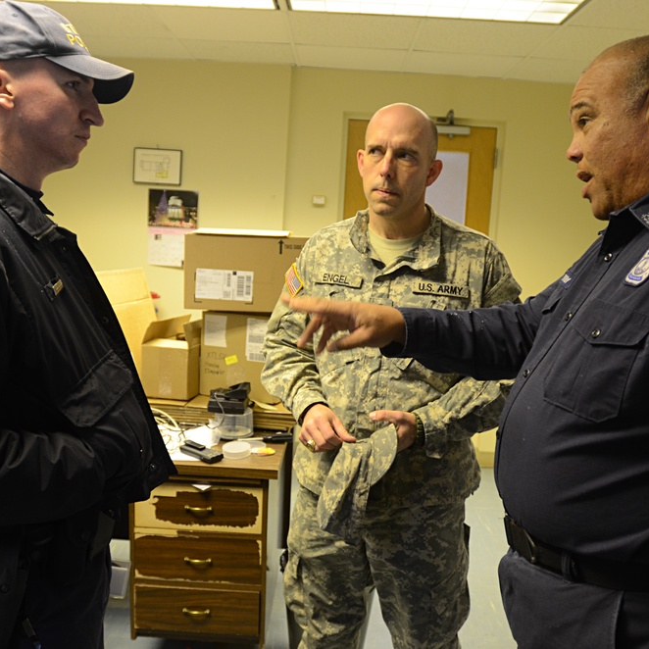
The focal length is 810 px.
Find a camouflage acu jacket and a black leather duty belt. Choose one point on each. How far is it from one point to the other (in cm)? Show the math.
Camouflage acu jacket: pixel (390, 378), depth: about 216.5 cm
Black leather duty belt: pixel (602, 567), depth: about 140.0 cm
Difference across the image: about 41.3 cm
Depth difference = 216.5 - 140.0 = 76.5 cm
Distance = sqrt(difference across the image^2 + depth difference^2) = sqrt(41.3^2 + 76.5^2) = 86.9 cm
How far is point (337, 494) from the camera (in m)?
2.05
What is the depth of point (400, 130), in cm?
222.0
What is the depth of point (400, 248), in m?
2.28
